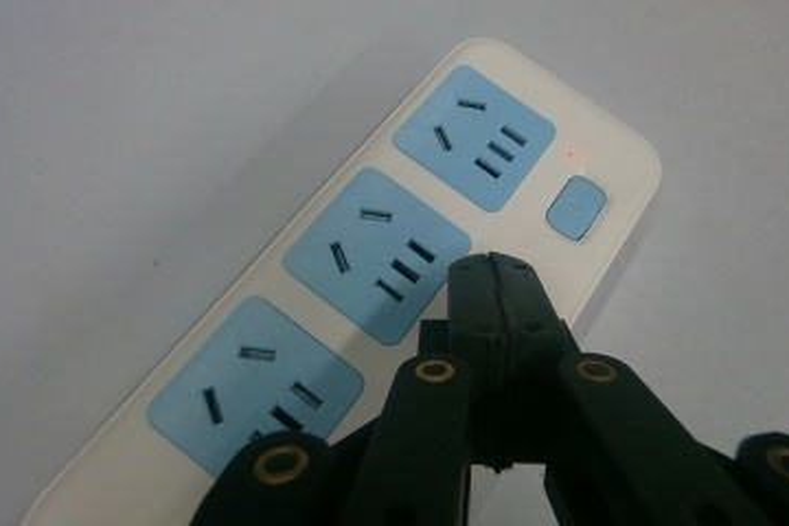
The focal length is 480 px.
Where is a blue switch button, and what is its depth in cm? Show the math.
Position in the image: (577, 207)
Edge pixels: (559, 197), (592, 218)
Size in the image = √((592 − 559)² + (218 − 197)²) = 39 px
Physical size ≈ 1.0 cm
Depth = focal length × physical size / size in the image = 480 × 1.0 / 39 = 12.3 cm
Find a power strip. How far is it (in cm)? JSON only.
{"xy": [498, 169], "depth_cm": 12.6}
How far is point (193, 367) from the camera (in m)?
0.10
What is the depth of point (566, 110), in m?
0.14
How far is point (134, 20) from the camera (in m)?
0.16
